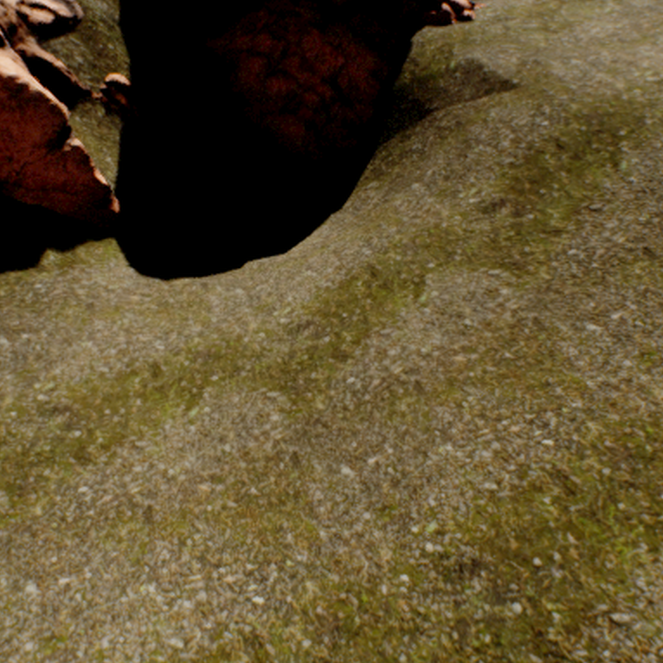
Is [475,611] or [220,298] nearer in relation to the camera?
[475,611]

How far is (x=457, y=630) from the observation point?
4.95m

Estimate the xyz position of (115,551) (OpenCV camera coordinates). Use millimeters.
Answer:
(-2065, 2047, 5307)

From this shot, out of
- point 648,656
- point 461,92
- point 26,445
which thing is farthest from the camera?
point 461,92

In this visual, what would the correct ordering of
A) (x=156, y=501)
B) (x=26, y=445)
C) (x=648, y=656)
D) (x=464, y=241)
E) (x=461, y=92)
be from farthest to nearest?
(x=461, y=92)
(x=464, y=241)
(x=26, y=445)
(x=156, y=501)
(x=648, y=656)

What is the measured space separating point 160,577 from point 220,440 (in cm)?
143

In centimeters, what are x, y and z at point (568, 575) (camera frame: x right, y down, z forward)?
(186, 192, 497)

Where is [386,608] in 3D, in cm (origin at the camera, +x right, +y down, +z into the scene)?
(43, 230, 508)

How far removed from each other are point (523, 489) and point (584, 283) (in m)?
2.53

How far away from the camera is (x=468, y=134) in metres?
8.07

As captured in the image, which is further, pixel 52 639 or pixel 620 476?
pixel 620 476

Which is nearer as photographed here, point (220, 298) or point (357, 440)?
point (357, 440)

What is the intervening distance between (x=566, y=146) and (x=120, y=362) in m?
6.44

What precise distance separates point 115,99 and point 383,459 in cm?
764

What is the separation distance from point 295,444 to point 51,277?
14.6 feet

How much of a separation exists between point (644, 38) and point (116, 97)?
8652 mm

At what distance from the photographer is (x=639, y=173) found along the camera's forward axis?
7.01 metres

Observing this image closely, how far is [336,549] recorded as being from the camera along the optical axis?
5.36m

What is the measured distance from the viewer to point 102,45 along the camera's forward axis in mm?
9208

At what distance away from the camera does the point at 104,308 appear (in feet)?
24.3

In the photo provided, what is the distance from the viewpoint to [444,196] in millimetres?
7774

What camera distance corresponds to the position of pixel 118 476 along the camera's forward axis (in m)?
5.80

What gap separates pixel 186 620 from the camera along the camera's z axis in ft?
16.3
